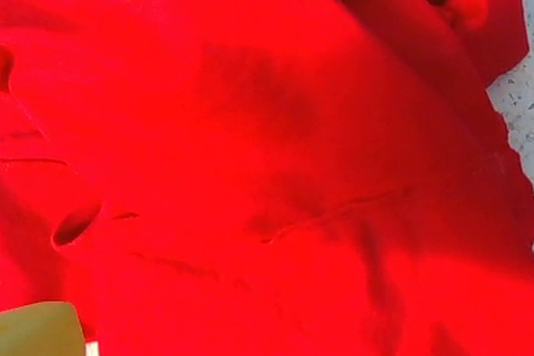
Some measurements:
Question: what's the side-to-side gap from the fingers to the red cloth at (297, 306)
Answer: Left by 17 millimeters.

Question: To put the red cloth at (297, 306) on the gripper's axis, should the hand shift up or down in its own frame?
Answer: Down.

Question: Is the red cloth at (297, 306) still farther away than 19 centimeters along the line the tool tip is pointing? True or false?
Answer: False.

